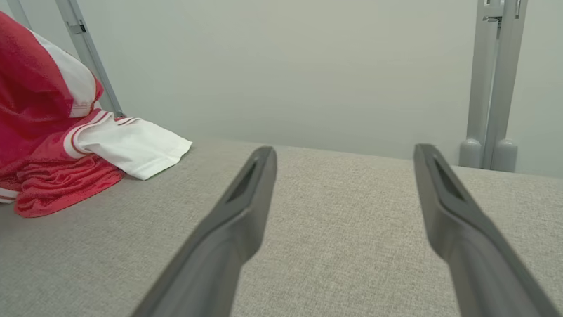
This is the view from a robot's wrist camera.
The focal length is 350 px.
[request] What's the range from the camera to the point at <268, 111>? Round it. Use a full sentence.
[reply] In this image, the depth of the point at <268, 111> is roughly 79 cm.
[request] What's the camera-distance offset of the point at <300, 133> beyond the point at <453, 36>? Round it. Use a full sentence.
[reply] Compared with the point at <453, 36>, the point at <300, 133> is farther from the lens by 26 cm.
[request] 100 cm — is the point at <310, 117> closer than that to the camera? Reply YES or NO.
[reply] YES
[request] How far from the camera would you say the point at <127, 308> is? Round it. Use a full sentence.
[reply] From the viewpoint of this photo, the point at <127, 308> is 28 cm away.
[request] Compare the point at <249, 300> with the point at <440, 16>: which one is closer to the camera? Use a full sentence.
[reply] Looking at the point at <249, 300> and the point at <440, 16>, what sits nearer the lens is the point at <249, 300>.
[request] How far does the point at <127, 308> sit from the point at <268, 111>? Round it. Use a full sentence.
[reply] Taking depth into account, the point at <268, 111> and the point at <127, 308> are 56 cm apart.
